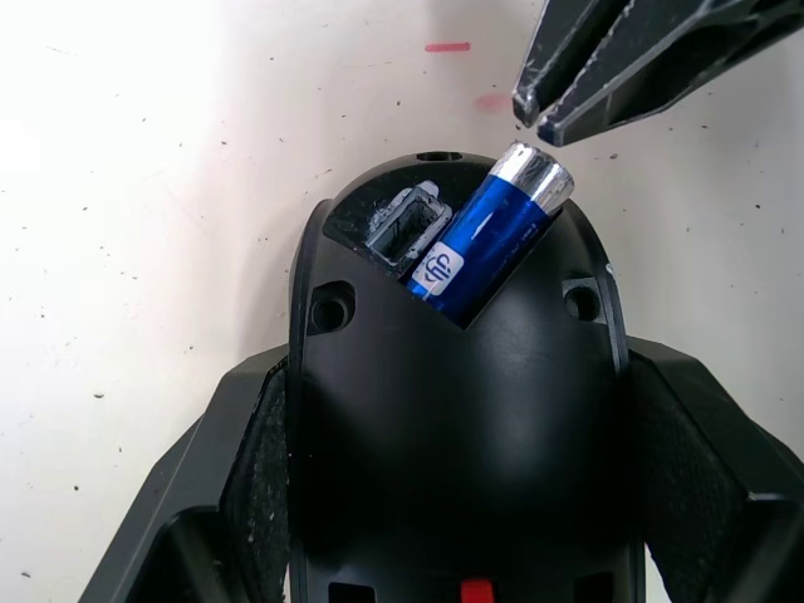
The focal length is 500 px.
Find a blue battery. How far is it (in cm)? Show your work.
Position in the image: (484, 238)
Edge pixels: (461, 209), (520, 254)
Size in pixels = √((520 - 461)² + (254 - 209)²) = 74 px
Physical size ≈ 1.2 cm
Distance from the camera = focal length · physical size / size in pixels = 500 · 1.2 / 74 = 8.1 cm
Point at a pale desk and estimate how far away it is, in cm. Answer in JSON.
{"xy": [152, 187], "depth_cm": 11.2}
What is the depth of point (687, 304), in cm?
10.6
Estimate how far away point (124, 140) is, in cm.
11.5
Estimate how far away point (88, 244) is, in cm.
11.0
